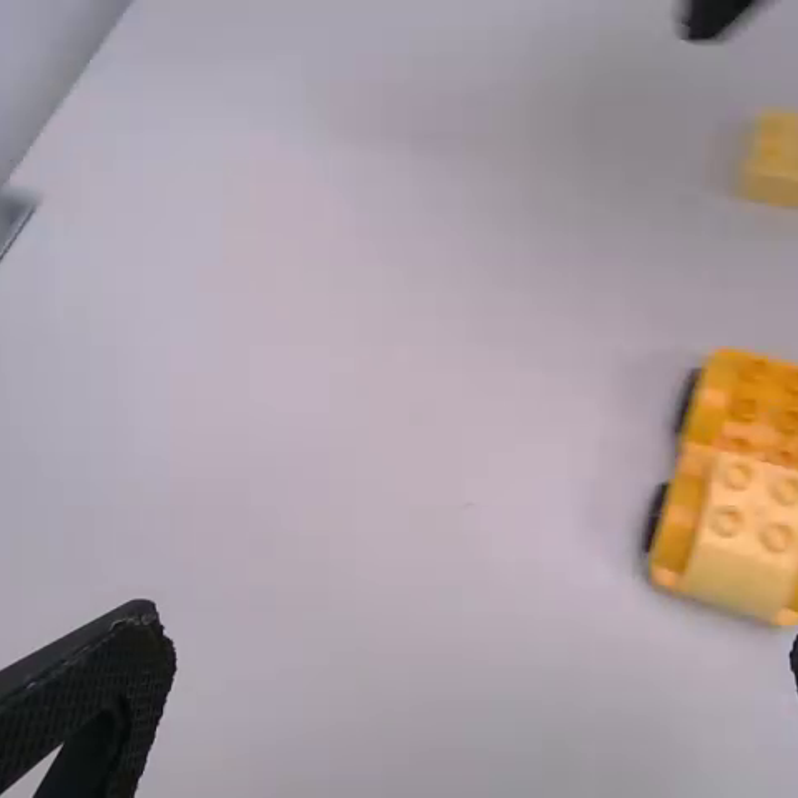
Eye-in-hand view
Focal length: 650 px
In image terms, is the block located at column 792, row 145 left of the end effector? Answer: No.
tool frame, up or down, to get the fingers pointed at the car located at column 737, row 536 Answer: Down.
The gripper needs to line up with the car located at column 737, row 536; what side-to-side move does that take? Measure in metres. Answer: Right 0.083 m.
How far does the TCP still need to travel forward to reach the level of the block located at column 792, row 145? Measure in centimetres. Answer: Roughly 23.1 cm.
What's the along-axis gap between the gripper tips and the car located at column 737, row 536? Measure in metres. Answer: Roughly 0.098 m.
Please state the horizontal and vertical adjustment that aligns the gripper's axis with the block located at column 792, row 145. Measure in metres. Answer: Right 0.137 m, up 0.051 m.
